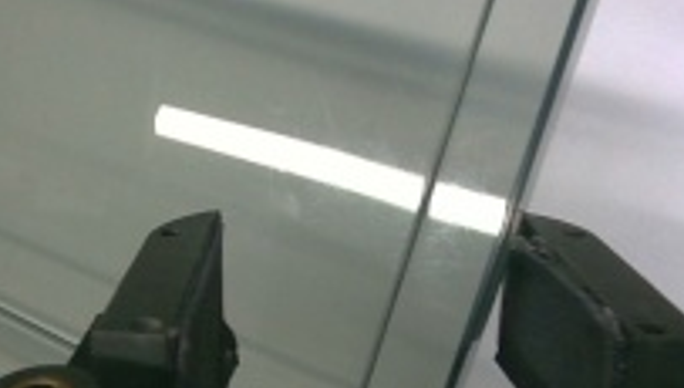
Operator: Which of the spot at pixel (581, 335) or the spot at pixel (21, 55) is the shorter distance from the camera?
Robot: the spot at pixel (581, 335)
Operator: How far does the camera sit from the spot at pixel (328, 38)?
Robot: about 162 millimeters
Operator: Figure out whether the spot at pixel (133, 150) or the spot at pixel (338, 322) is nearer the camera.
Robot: the spot at pixel (338, 322)
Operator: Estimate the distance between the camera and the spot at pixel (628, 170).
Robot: about 147 millimeters
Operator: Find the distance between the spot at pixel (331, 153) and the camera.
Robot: about 152 millimeters
